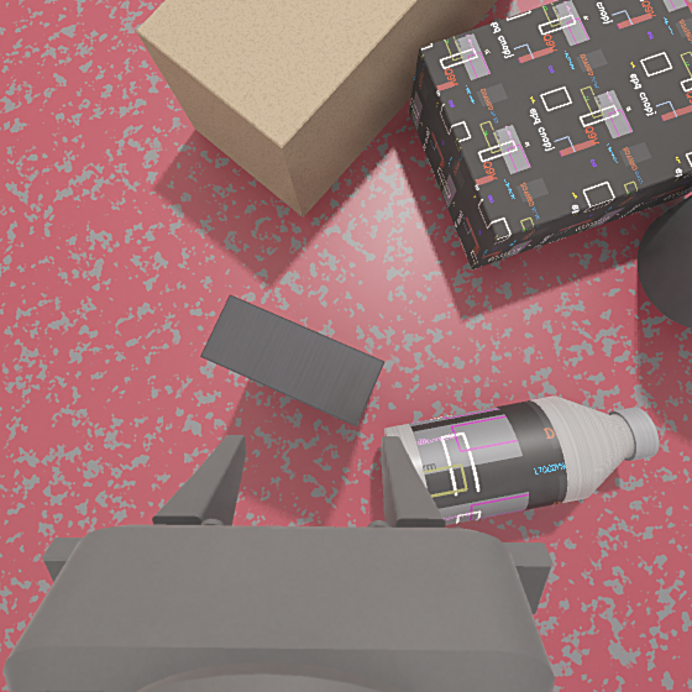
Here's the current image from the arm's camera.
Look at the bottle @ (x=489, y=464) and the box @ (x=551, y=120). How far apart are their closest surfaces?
~3.7 inches
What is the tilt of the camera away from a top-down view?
~7°
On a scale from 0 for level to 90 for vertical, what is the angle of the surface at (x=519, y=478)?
~14°
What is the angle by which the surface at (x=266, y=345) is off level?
~0°
